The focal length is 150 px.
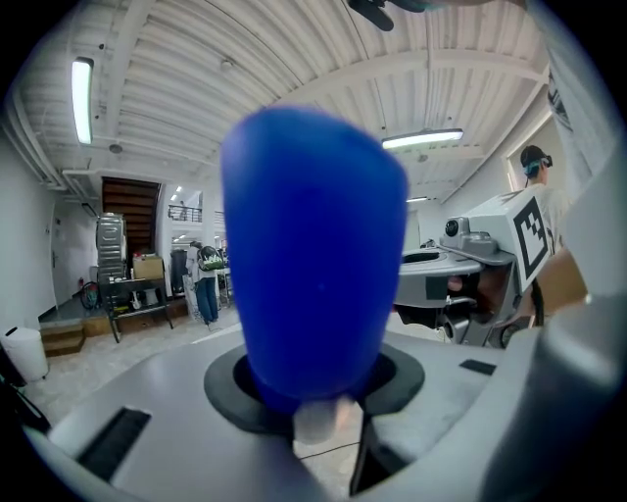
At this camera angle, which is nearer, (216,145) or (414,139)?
(414,139)

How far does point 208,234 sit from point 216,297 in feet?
4.60

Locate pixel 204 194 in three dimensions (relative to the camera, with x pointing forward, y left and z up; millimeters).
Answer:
(2743, 2424, 1241)

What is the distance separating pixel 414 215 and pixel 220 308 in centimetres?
658.6

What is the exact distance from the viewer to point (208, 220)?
2.83 meters

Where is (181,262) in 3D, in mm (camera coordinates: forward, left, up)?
(2481, 2736, -245)

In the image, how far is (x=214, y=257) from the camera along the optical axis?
2.16m

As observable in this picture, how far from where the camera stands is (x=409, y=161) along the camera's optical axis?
256.8 centimetres

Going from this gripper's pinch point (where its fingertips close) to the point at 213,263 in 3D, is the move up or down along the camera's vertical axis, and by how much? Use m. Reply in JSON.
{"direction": "down", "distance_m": 0.151}

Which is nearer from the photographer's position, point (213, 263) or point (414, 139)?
point (414, 139)

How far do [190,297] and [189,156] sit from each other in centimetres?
250.0

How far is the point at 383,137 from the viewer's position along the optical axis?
195.5cm

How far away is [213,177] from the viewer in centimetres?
280.7

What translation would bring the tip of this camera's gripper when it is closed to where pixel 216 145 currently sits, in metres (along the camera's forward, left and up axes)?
(1.733, 1.582, 1.749)

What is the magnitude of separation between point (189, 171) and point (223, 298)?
295.3cm

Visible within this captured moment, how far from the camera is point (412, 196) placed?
4.18 metres

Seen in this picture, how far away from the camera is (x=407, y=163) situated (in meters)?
2.65

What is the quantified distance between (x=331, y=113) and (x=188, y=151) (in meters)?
2.35

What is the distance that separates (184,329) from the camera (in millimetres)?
1776

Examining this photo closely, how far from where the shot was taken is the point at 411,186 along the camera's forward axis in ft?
12.71

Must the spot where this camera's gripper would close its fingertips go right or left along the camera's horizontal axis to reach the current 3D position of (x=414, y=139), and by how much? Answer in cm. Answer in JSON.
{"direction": "right", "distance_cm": 139.3}

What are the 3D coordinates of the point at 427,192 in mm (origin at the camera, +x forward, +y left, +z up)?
(3937, -3687, 1875)

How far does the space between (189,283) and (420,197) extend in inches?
247.48
